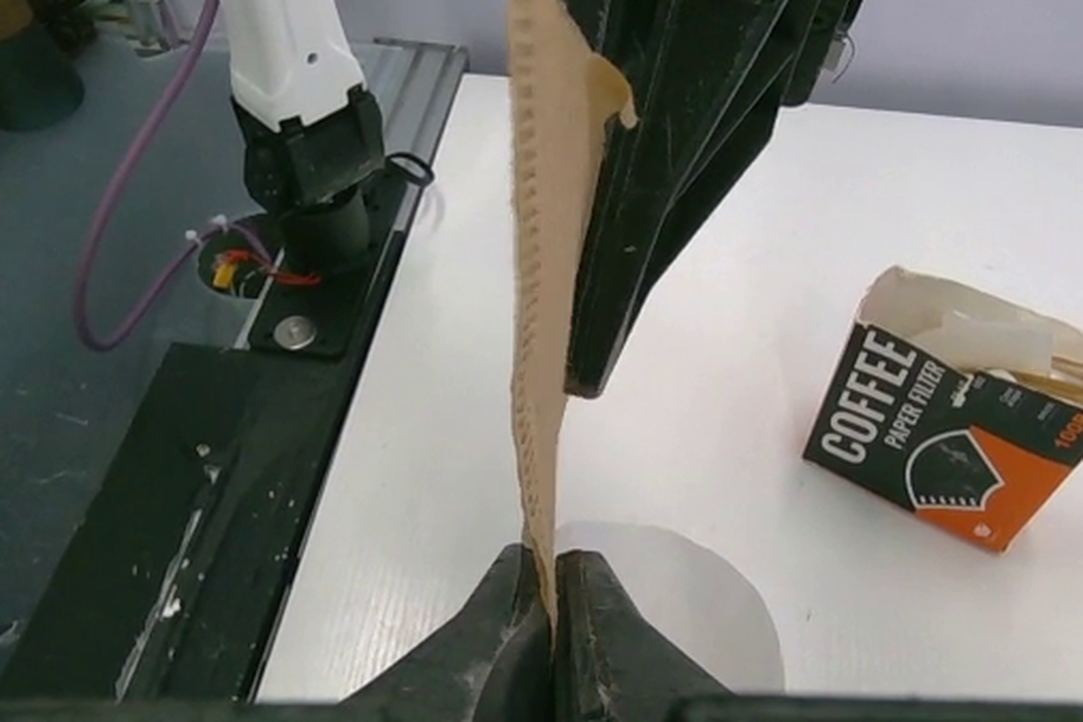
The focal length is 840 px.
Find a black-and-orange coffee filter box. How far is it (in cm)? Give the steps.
Location: (968, 400)
Endpoints: (840, 363), (1081, 457)
Size in pixels = sqrt((1081 - 840)^2 + (457 - 363)^2) = 259 px
True size: about 12.9 cm
Depth = focal length * true size / size in pixels = 840 * 12.9 / 259 = 41.8 cm
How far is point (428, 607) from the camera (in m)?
0.483
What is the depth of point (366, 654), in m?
0.468
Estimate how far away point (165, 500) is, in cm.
51.7
